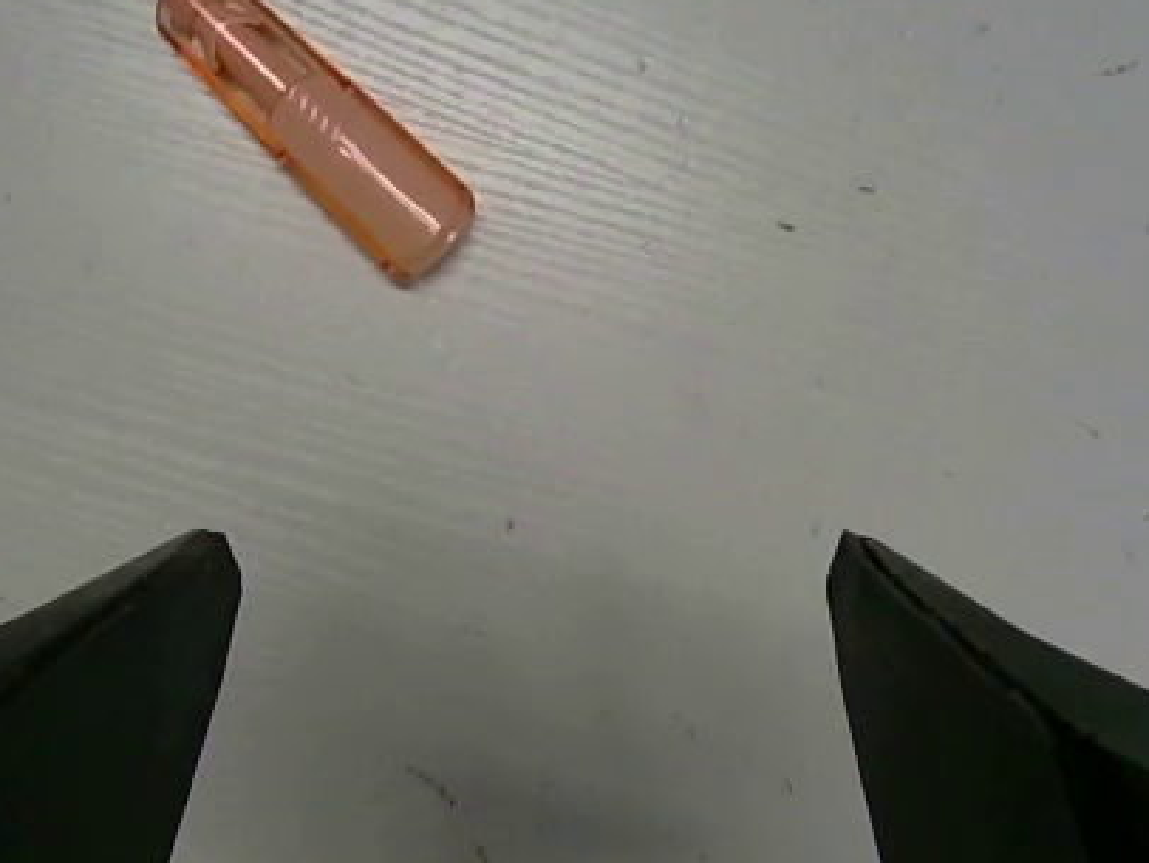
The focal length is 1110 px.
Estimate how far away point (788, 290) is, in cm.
26.9
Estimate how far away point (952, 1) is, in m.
0.267
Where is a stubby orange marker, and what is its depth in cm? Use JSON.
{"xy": [355, 159], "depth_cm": 24.5}
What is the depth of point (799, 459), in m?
0.272
